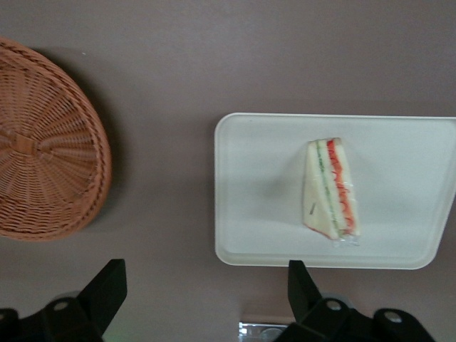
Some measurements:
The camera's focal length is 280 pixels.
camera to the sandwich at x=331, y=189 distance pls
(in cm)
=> 37.7 cm
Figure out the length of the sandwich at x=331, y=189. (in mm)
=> 150 mm
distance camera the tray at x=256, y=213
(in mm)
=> 462 mm
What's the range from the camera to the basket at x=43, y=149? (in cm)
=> 41.9 cm
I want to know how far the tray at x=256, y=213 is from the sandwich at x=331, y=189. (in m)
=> 0.134 m
